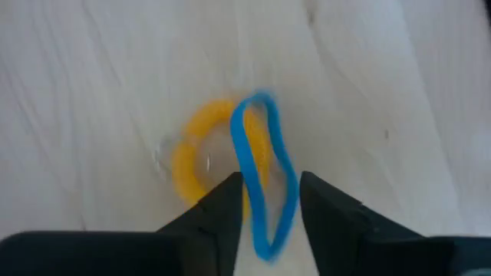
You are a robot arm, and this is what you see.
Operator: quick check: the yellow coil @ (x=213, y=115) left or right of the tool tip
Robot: left
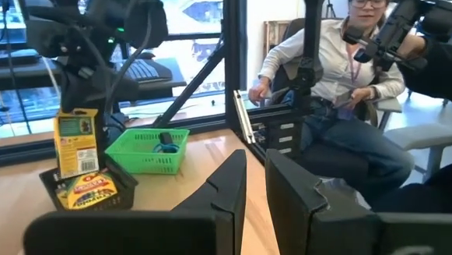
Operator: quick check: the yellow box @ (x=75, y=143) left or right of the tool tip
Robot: left
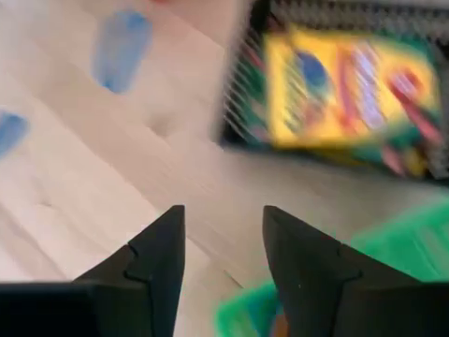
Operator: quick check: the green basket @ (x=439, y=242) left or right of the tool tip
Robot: right
